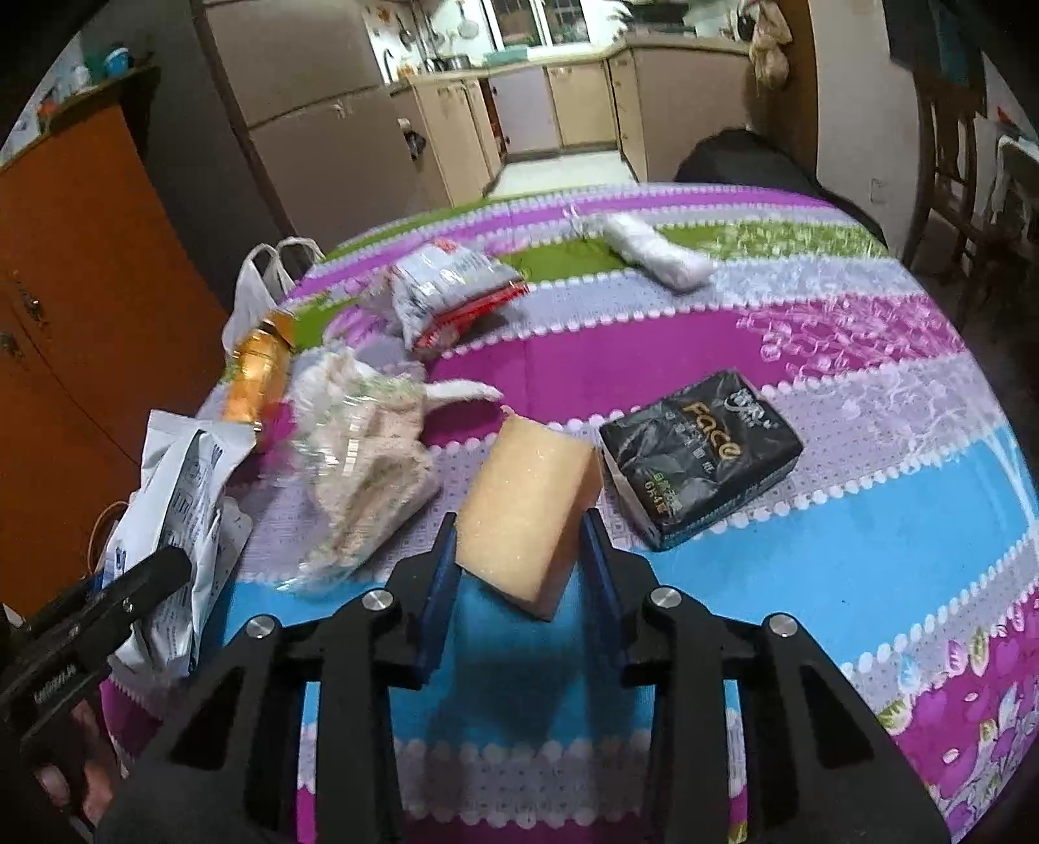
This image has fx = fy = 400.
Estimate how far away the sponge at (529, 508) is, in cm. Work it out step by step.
True span ≈ 4.9 cm
Endpoints: (494, 590), (563, 432)
Span in the image = √((563 − 494)² + (590 − 432)²) = 172 px
Depth = focal length × true span ÷ span in the image = 400 × 4.9 ÷ 172 = 11.4 cm
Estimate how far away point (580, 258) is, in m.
0.254
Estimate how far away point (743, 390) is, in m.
0.132
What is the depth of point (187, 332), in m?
0.621
